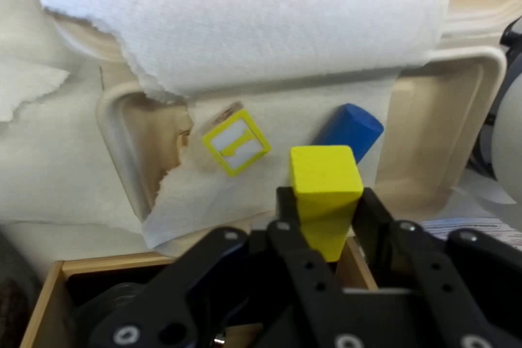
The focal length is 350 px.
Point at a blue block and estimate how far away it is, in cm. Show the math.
Location: (351, 130)
Endpoints: (328, 120), (369, 149)
Apparent span = √((369 − 328)² + (149 − 120)²) = 50 px
Physical span ≈ 3.2 cm
Depth = focal length × physical span / apparent span = 350 × 3.2 / 50 = 22.4 cm
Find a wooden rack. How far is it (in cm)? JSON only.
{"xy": [117, 262], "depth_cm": 29.3}
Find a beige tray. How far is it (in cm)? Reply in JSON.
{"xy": [430, 125], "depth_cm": 25.1}
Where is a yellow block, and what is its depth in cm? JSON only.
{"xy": [326, 169], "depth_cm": 16.1}
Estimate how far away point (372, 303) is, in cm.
9.2
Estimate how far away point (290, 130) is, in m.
0.23
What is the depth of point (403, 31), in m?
0.18
